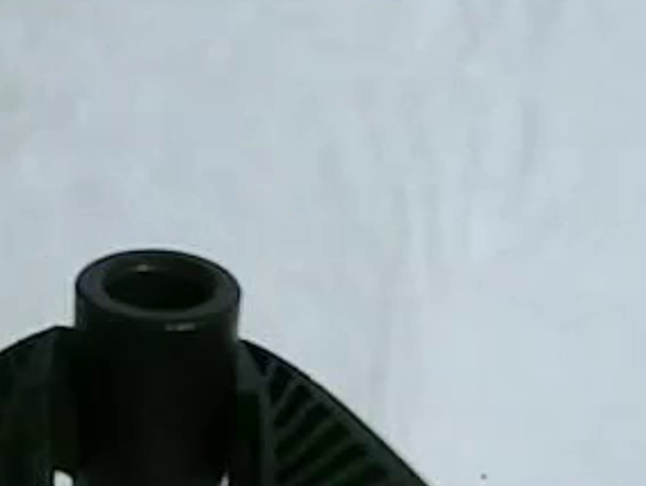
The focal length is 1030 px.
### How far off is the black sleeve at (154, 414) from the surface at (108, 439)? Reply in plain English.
Close to 7 millimetres.

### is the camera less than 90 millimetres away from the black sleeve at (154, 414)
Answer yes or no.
No.

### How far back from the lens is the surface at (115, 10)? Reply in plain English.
Roughly 215 millimetres from the viewpoint.

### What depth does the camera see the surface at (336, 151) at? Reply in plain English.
It's 229 millimetres away.

